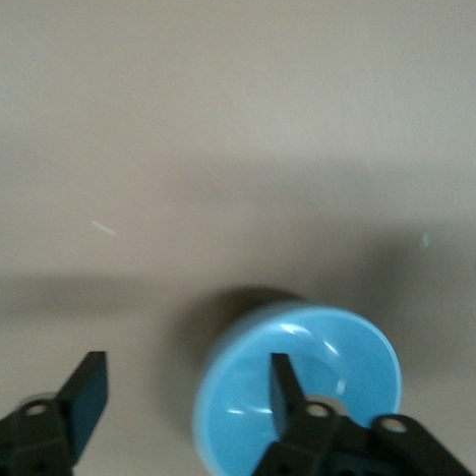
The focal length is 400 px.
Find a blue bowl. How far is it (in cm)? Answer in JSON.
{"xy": [345, 361], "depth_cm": 26.2}
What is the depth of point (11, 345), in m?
0.247
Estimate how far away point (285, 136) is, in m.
0.250
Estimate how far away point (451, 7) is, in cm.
25.1
